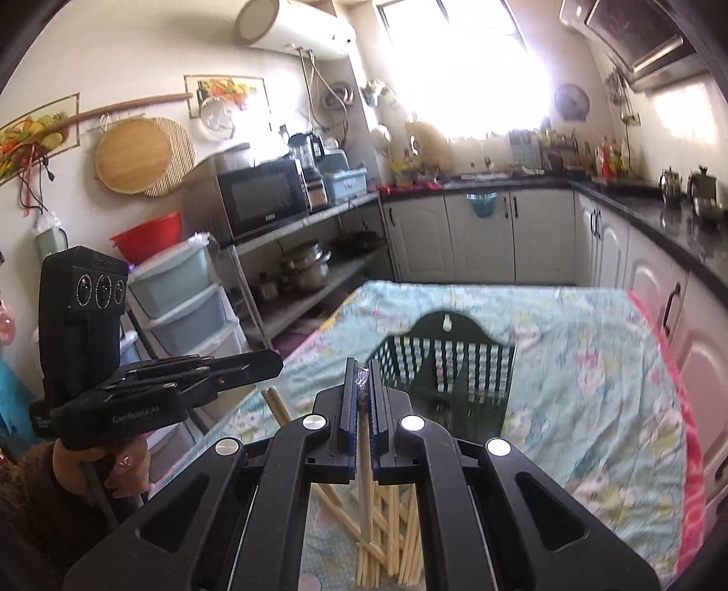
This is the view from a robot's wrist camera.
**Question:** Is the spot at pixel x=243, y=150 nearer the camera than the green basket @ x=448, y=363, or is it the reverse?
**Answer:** Of the spot at pixel x=243, y=150 and the green basket @ x=448, y=363, the one in front from the camera's view is the green basket @ x=448, y=363.

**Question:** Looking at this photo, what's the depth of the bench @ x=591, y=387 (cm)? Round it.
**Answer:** The estimated depth of the bench @ x=591, y=387 from the camera is 30 centimetres.

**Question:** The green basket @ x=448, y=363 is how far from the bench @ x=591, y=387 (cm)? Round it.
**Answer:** Measured point to point, the bench @ x=591, y=387 and the green basket @ x=448, y=363 are 25 centimetres apart.

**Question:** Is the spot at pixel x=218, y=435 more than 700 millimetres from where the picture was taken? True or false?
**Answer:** false

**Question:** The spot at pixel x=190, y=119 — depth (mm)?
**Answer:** Seen from the camera, the spot at pixel x=190, y=119 lies at a depth of 970 millimetres.

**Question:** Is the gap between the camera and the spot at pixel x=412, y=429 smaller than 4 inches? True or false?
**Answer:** true

